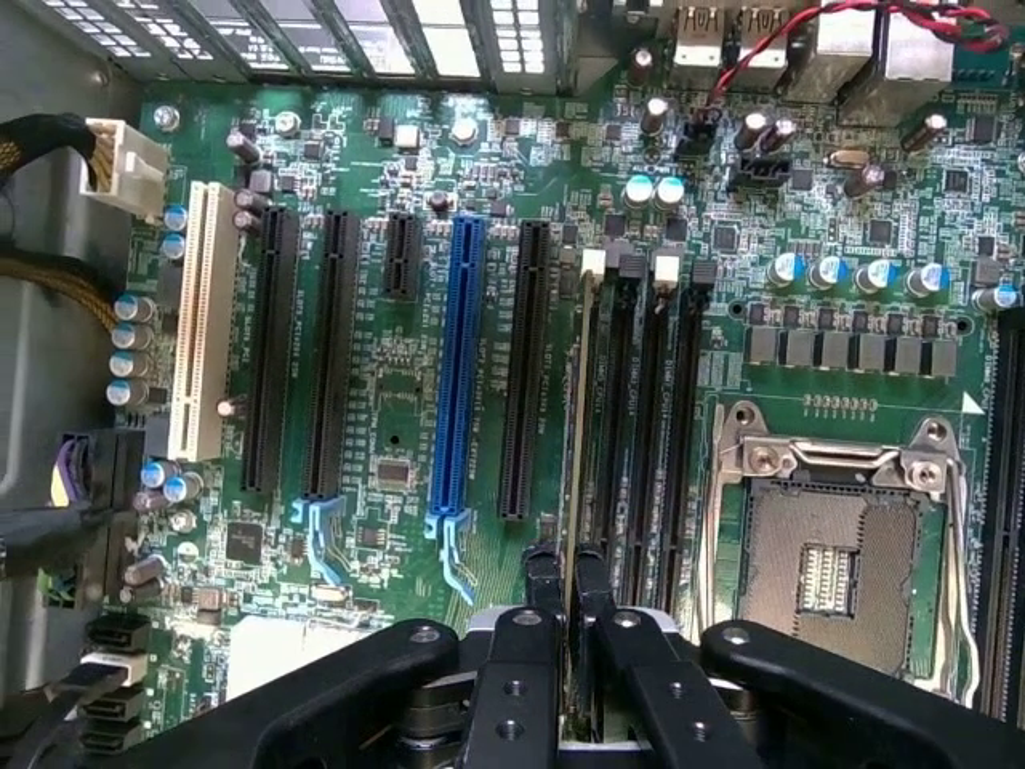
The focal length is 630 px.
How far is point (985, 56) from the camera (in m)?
0.181
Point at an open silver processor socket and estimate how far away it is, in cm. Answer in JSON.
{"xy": [833, 561], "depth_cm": 18.8}
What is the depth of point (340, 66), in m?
0.194
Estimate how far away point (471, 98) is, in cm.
20.0
